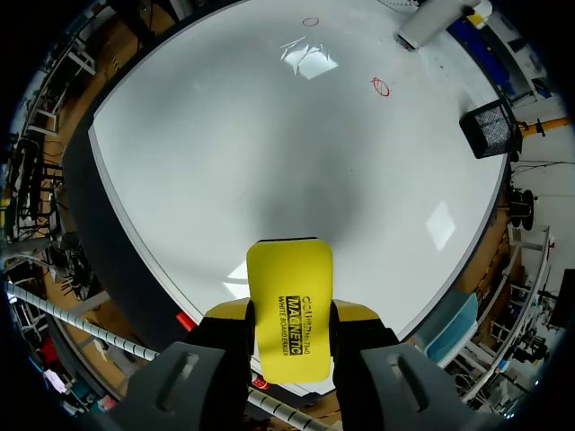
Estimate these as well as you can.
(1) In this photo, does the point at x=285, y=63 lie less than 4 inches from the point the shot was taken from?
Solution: No.
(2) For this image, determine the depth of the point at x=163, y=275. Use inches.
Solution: It's 7 inches away.
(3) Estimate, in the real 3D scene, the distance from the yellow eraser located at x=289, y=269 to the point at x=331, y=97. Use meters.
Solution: My estimate is 0.18 meters.
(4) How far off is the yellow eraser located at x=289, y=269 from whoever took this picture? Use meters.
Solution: The depth is 0.09 meters.
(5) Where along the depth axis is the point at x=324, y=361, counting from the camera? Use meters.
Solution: Depth: 0.09 meters.
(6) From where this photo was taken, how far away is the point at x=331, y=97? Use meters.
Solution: Its depth is about 0.17 meters.
